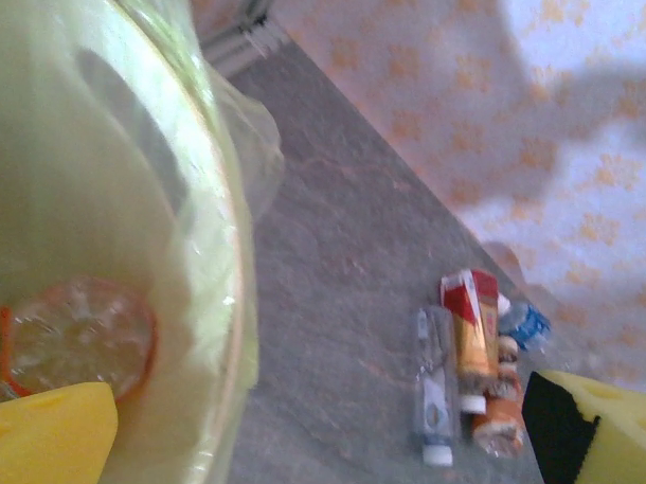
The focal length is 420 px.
(1) Need to know the nearer one: the surface at [73, 428] or the surface at [154, 142].
Solution: surface at [73, 428]
(2) Quick one: depth of the surface at [630, 381] in millimetres? Roughly is fine.
Solution: 741
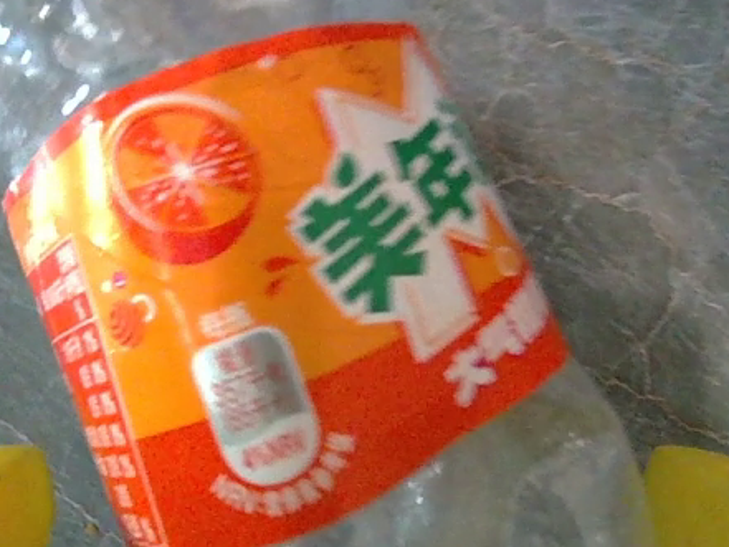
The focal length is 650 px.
(3) Need to know the nearer one: the surface at [627, 260] or the surface at [96, 260].
Solution: surface at [96, 260]
(4) Quick one: depth of the surface at [230, 61] in millimetres? Roughly is fine.
Solution: 54
